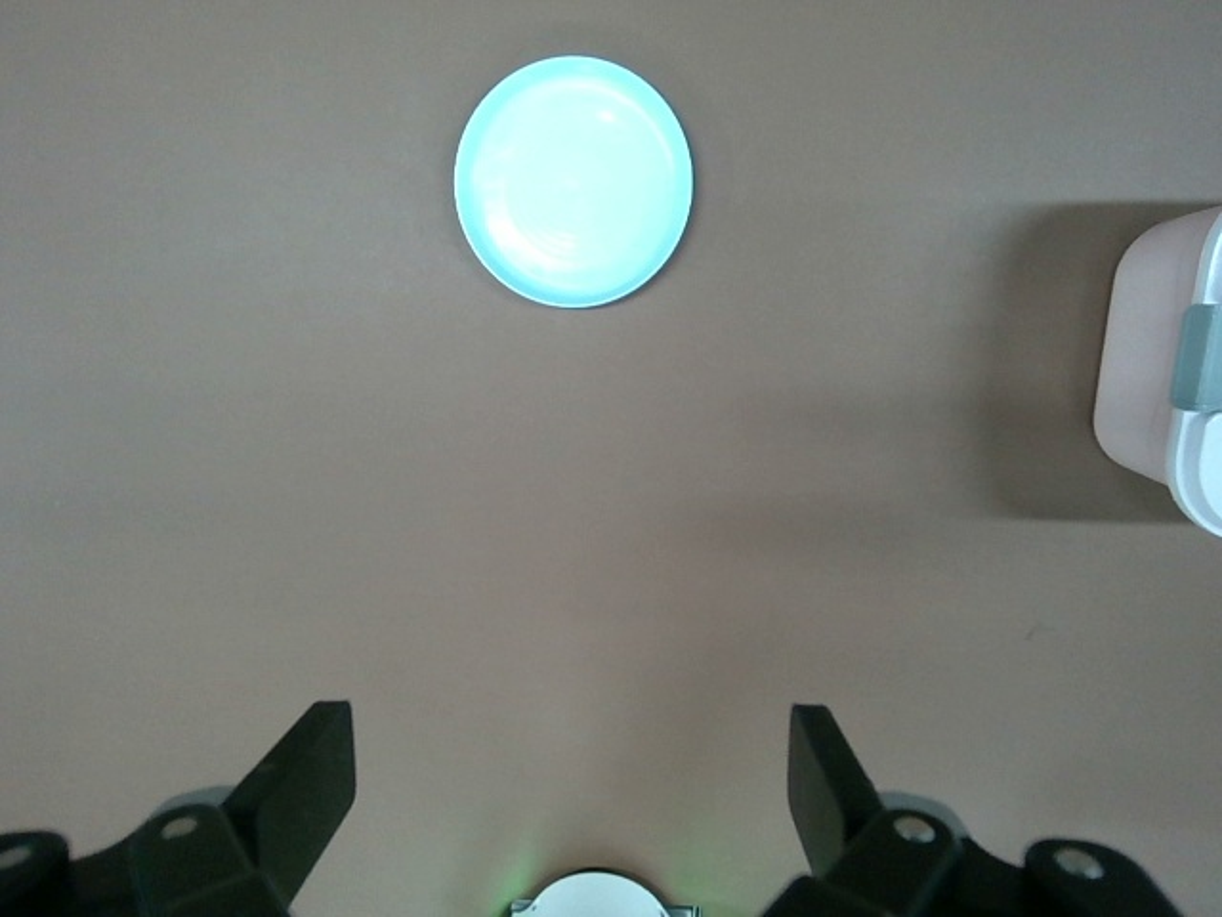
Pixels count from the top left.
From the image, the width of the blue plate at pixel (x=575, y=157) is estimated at 0.18 meters.
